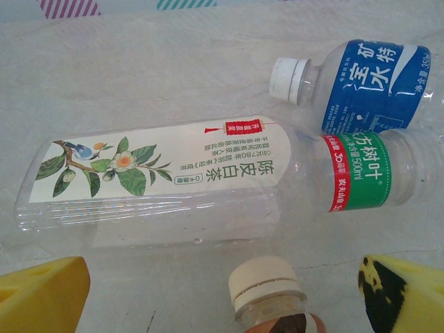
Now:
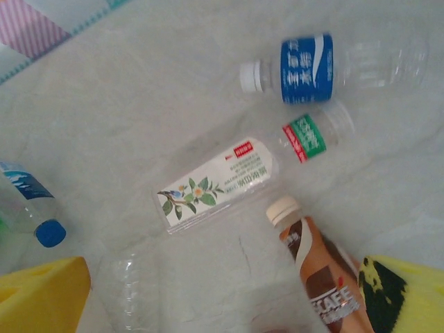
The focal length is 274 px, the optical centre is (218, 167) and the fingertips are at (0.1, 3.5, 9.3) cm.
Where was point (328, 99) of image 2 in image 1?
[403, 128]
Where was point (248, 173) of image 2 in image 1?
[236, 163]
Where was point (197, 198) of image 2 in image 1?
[115, 170]
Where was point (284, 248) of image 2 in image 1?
out of view
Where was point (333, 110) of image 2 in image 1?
[419, 138]
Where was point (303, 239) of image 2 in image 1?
out of view
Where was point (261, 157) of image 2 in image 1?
[271, 145]
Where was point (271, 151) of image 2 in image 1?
[294, 145]
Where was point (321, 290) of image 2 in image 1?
out of view
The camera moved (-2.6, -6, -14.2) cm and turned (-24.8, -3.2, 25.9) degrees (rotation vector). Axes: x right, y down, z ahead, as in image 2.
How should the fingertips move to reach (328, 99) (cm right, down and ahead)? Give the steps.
Match in image 1: (403, 128)
Lens distortion: small
Corrected for the turn = (403, 128) rotated by (24.8, 3.2, -25.9) degrees = (401, -128)
Shift in y = -128 - 99 = -227 px
Pixels from centre = -128 - 167 = -295 px
Depth = (focal length * move down - pixels from centre * move ahead) / shift = (274 * (-6) - (-295) * (-14.2)) / (-227) = (-1644 - 4189) / (-227) = -5833 / (-227) = 25.7 cm
Right of the camera = (x - centre x) * depth / focal length = (328 - 218) * 25.7 / 274 = 10.3 cm
Down from the camera = (y - centre y) * depth / focal length = (99 - 167) * 25.7 / 274 = -6.4 cm
Offset = (right, down, depth) - fingertips = (10.3, -6.4, 25.7) - (0.1, 3.5, 9.3) = (10.2, -9.9, 16.4) cm
Between the fingers? no
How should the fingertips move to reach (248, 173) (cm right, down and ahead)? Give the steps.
Match in image 1: (236, 163)
Lens distortion: small
Corrected for the turn = (236, 163) rotated by (24.8, 3.2, -25.9) degrees = (221, 27)
Shift in y = 27 - 173 = -146 px
Pixels from centre = 27 - 167 = -140 px
Depth = (focal length * move down - pixels from centre * move ahead) / shift = (274 * (-6) - (-140) * (-14.2)) / (-146) = (-1644 - 1988) / (-146) = -3632 / (-146) = 24.9 cm
Right of the camera = (x - centre x) * depth / focal length = (248 - 218) * 24.9 / 274 = 2.7 cm
Down from the camera = (y - centre y) * depth / focal length = (173 - 167) * 24.9 / 274 = 0.5 cm
Offset = (right, down, depth) - fingertips = (2.7, 0.5, 24.9) - (0.1, 3.5, 9.3) = (2.6, -3.0, 15.6) cm
Between the fingers? no
